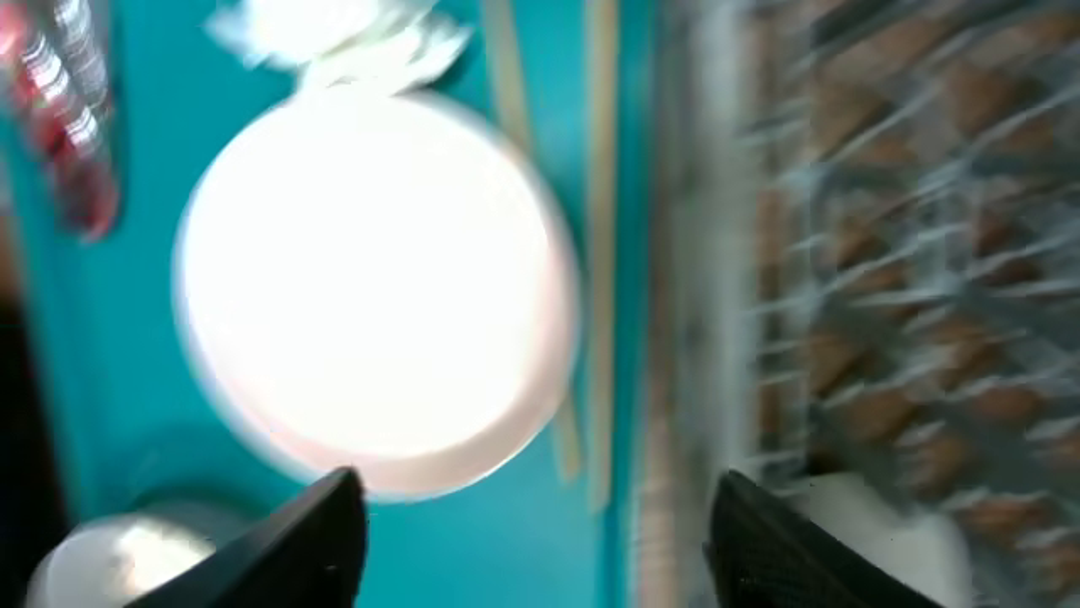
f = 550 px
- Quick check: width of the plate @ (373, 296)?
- 7.4 in
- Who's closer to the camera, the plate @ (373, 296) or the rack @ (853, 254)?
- the rack
